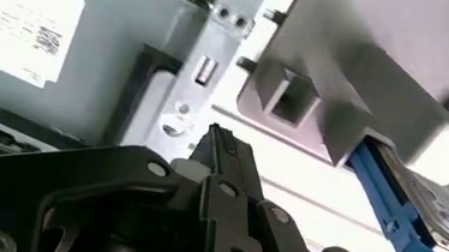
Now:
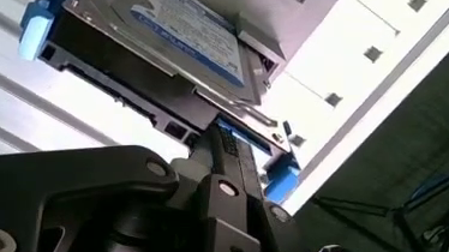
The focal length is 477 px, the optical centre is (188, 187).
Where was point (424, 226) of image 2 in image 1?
out of view
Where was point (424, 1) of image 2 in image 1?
out of view
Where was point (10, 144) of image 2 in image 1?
out of view
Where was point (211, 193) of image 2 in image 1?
on the gripper
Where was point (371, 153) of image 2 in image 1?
out of view
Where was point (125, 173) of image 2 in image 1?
on the gripper
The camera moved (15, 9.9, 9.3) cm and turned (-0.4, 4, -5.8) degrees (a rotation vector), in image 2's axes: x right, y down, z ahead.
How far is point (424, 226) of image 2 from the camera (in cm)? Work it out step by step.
Same point in image 1: out of view, so can't triangulate
Depth by eye ≈ 133.1 cm
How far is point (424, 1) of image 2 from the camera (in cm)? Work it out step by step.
Same point in image 1: out of view, so can't triangulate
Depth by eye ≈ 29.9 cm
